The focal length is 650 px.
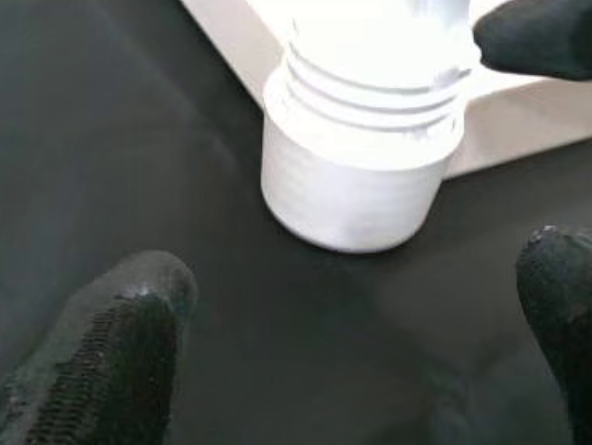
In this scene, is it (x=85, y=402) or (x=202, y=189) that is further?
(x=202, y=189)

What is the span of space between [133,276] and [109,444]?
2.7cm

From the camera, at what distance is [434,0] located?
134mm

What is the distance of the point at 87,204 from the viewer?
7.06 inches

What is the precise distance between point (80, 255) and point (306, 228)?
58 mm

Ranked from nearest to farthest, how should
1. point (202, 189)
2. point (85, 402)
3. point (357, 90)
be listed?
1. point (85, 402)
2. point (357, 90)
3. point (202, 189)

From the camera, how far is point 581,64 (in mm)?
152

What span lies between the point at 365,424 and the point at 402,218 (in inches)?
2.15

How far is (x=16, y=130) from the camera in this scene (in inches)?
7.76

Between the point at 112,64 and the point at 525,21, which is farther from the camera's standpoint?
the point at 112,64

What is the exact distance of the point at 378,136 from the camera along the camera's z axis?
15.1 centimetres

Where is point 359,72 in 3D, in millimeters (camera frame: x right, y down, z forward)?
(14, -33, 141)

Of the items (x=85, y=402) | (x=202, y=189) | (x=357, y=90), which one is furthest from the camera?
(x=202, y=189)

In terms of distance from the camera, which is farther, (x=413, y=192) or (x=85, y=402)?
(x=413, y=192)

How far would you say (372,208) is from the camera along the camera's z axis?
0.542 feet

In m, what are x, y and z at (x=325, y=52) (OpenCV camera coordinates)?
(0.007, -0.038, 0.143)

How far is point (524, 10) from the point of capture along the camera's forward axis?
14.6 centimetres

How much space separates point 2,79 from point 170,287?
15.5cm

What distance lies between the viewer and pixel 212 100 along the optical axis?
0.22 m

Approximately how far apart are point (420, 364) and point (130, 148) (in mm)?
107

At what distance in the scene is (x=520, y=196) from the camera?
202 millimetres

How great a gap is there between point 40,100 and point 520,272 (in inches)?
6.54

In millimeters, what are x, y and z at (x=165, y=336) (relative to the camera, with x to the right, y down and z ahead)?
(-17, 15, 89)
